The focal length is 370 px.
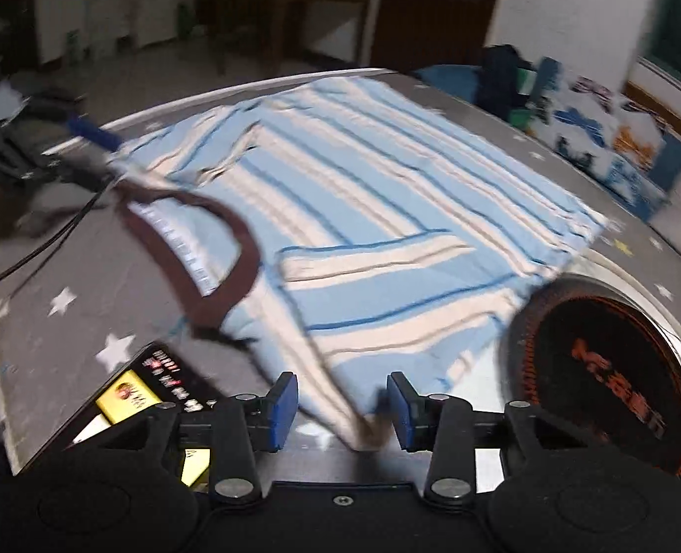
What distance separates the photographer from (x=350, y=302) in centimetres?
21.8

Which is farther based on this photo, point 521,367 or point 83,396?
point 521,367

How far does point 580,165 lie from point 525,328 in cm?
141.7

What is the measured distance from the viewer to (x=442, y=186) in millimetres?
325

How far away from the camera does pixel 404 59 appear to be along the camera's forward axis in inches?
91.55

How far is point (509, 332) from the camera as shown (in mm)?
224

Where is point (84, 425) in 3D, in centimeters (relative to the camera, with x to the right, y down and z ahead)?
(-12.7, 7.2, 14.0)

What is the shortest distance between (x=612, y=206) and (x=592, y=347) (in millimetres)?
295

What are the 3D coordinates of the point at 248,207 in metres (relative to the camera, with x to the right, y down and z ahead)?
(-0.070, -0.053, 0.275)

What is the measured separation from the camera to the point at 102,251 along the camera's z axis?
0.23 metres

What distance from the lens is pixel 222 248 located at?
0.784ft

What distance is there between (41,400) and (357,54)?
2798mm

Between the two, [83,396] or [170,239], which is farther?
[170,239]

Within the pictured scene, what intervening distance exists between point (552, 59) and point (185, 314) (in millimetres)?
1902

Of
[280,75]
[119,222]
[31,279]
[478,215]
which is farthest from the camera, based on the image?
[280,75]

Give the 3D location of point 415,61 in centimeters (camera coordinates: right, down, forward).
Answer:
(52.9, -153.1, 227.2)

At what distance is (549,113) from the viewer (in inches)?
51.39

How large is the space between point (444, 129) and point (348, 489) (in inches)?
17.98

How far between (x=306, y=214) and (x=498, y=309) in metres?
0.15

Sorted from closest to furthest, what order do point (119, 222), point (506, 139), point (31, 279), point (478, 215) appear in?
point (31, 279) < point (119, 222) < point (478, 215) < point (506, 139)

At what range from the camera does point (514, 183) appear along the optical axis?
0.36 metres

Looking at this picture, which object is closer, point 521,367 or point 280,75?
point 521,367

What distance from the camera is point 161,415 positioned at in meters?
0.08
